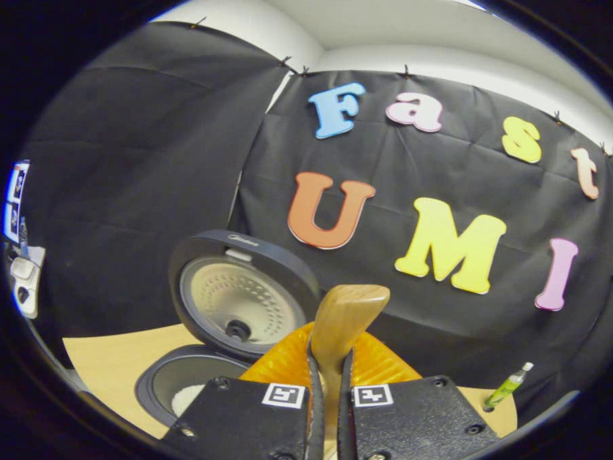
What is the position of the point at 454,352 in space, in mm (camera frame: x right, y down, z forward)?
(514, 492, 515)

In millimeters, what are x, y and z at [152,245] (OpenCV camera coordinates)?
(-666, 66, 757)

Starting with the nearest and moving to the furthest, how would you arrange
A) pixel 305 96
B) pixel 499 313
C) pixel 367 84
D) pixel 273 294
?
1. pixel 273 294
2. pixel 499 313
3. pixel 367 84
4. pixel 305 96

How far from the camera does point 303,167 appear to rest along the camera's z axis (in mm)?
872

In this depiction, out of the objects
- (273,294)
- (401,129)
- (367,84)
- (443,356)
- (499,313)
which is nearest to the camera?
(273,294)

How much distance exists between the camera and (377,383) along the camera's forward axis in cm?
6.6

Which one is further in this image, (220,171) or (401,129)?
(220,171)

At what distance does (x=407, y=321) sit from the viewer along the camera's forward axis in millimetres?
626

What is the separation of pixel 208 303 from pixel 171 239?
2.124 feet

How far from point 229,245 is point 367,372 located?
0.19 meters

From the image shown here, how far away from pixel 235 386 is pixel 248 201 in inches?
35.85

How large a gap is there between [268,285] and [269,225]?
25.58 inches

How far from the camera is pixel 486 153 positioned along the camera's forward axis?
1.921 feet

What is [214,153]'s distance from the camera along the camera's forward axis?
0.79 metres

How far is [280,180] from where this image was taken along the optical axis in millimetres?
893

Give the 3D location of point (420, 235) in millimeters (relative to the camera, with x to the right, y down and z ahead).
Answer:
(391, 17, 669)

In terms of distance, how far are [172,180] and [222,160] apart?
0.24 m

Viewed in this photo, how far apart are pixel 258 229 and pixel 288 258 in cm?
67.6

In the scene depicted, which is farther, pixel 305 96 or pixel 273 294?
pixel 305 96

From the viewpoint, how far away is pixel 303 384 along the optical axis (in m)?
0.07

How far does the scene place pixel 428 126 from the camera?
26.88 inches

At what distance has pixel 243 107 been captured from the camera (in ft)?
2.60
